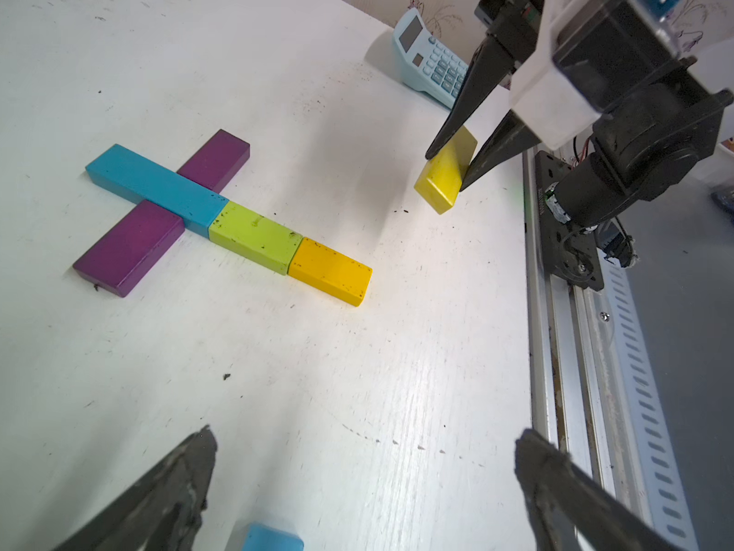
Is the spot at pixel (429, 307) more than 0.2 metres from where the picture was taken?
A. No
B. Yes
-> B
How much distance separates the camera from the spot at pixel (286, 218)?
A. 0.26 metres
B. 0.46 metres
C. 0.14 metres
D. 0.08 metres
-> A
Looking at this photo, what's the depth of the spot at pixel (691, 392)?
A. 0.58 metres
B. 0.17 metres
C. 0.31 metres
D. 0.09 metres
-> C
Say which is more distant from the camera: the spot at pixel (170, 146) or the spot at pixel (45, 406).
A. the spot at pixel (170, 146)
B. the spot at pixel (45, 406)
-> A
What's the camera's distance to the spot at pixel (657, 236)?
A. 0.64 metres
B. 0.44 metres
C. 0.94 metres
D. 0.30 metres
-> B
